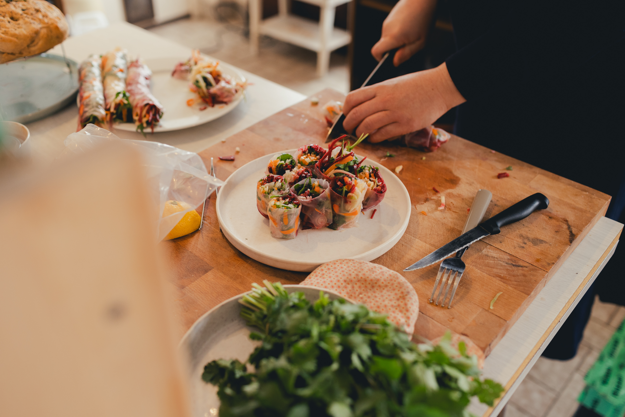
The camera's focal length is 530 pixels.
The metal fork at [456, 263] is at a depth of 670 millimetres.
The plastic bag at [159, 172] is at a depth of 692 millimetres.
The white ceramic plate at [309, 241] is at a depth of 720 millimetres.
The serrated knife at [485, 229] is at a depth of 724 millimetres.
